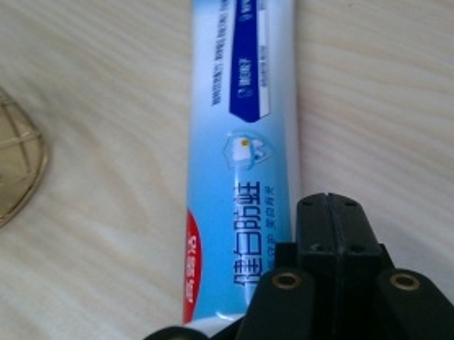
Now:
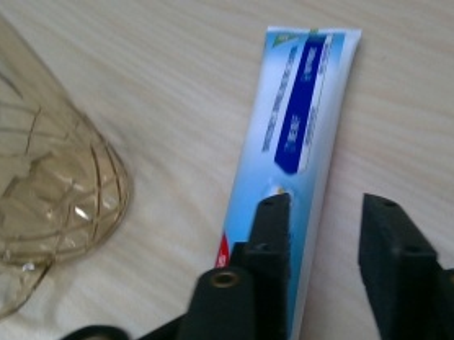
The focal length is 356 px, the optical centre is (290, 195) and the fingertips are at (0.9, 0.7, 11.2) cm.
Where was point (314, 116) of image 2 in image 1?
[265, 55]
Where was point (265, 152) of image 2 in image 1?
[216, 105]
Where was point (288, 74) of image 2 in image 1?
[225, 19]
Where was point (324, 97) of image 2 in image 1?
[272, 32]
